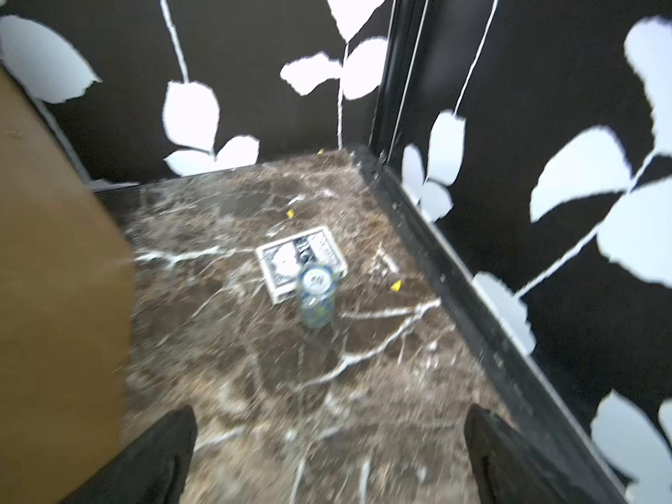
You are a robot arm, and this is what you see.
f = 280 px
Determine whether the spot at pixel column 518, row 383 is positioned at a distance of less than 190mm from the camera. Return a boolean.
False
When you look at this picture and think about how far things are from the camera, which would you say is nearer, the spot at pixel column 103, row 303 or the spot at pixel column 465, row 345? Answer in a sentence.
It's the spot at pixel column 103, row 303.
Depth of the spot at pixel column 312, row 165 from the viewer? I need it in mm. Tell me briefly.
Somewhere near 453mm.
